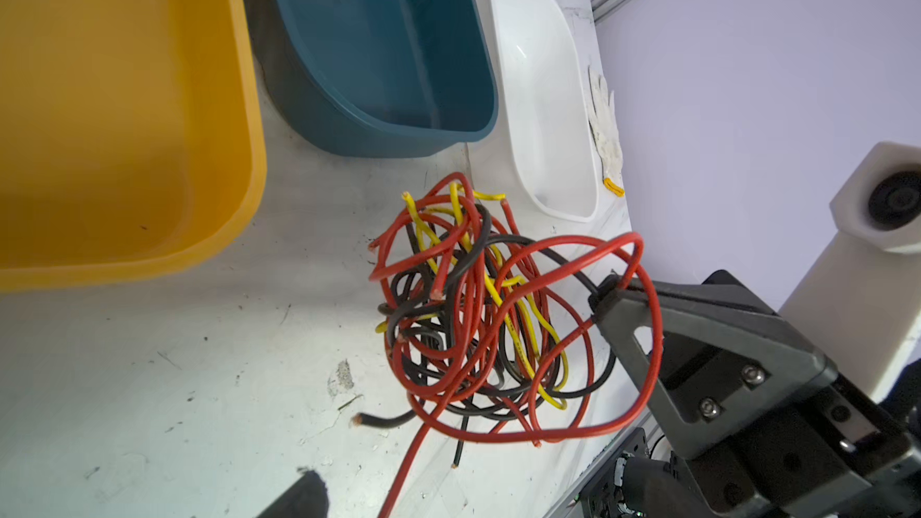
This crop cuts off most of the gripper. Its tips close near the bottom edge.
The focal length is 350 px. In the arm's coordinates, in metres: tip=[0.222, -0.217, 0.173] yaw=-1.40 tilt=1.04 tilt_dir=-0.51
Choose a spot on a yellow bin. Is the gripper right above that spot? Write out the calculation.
Yellow bin: at (133, 165)
Going straight down, the gripper lands at: (280, 448)
Gap right in the image: about -0.083 m
Gap up in the image: about 0.124 m
Image right, in the arm's axes = (cos(yaw), sin(yaw)) = (cos(-1.40), sin(-1.40)) = (0.170, -0.985)
Image up, in the arm's axes = (-sin(yaw), cos(yaw)) = (0.985, 0.170)
Move = gap right * image right + gap up * image up = -0.083 * (0.170, -0.985) + 0.124 * (0.985, 0.170) = (0.108, 0.103) m
New position = tip + move = (0.222, -0.217) + (0.108, 0.103) = (0.330, -0.114) m
Length of the move = sqrt(0.108^2 + 0.103^2) = 0.149 m
Lined up (within 0.02 m)? 0.149 >= 0.02, so no
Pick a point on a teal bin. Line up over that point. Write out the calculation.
Teal bin: at (373, 59)
Going straight down, the gripper lands at: (280, 448)
Gap right in the image: about 0.025 m
Gap up in the image: about 0.267 m
Image right, in the arm's axes = (cos(yaw), sin(yaw)) = (cos(-1.40), sin(-1.40)) = (0.170, -0.985)
Image up, in the arm's axes = (-sin(yaw), cos(yaw)) = (0.985, 0.170)
Move = gap right * image right + gap up * image up = 0.025 * (0.170, -0.985) + 0.267 * (0.985, 0.170) = (0.267, 0.021) m
New position = tip + move = (0.222, -0.217) + (0.267, 0.021) = (0.489, -0.196) m
Length of the move = sqrt(0.267^2 + 0.021^2) = 0.268 m
Lined up already (within 0.02 m)? 0.268 >= 0.02, so no
